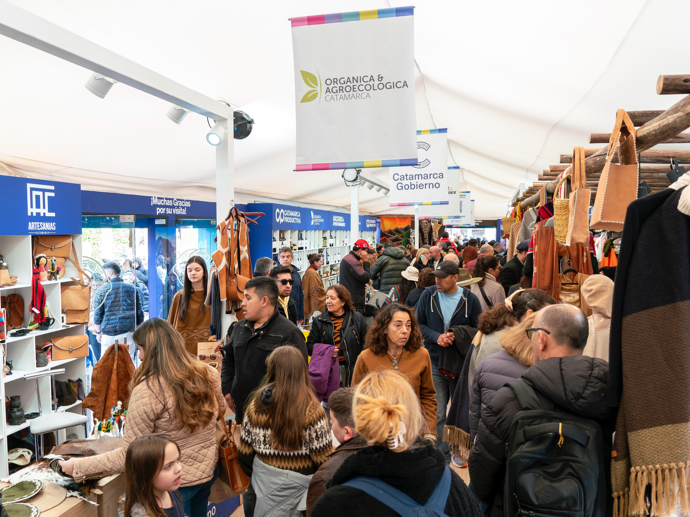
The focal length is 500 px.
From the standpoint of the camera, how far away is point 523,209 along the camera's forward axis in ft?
21.8

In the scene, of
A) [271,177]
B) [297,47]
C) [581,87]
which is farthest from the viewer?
[271,177]

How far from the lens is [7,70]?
148 inches

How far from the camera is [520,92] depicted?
5.00m

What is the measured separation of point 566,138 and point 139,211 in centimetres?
518

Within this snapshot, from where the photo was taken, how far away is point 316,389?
144 inches

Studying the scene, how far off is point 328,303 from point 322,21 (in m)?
2.16

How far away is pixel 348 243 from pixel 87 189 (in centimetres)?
1120

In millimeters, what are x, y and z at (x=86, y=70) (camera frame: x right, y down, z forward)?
(-2100, -1528, 4077)

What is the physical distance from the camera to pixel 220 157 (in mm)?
4446

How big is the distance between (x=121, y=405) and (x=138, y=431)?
7.99 feet

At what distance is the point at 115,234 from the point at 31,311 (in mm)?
1560

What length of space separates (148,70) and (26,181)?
180 centimetres

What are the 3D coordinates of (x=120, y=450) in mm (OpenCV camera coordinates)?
(-1062, 912, 2380)

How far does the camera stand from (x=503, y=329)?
3202 mm

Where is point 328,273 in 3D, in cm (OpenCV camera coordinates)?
(-49, 42, 1452)

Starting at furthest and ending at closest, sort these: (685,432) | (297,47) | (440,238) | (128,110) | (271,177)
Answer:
(440,238) → (271,177) → (128,110) → (297,47) → (685,432)

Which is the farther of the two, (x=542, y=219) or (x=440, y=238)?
(x=440, y=238)

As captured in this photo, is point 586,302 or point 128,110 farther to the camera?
point 128,110

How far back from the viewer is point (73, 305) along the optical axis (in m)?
4.92

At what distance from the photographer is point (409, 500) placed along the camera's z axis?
4.40ft

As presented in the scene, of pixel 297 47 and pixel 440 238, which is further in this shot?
pixel 440 238

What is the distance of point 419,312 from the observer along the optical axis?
455 cm
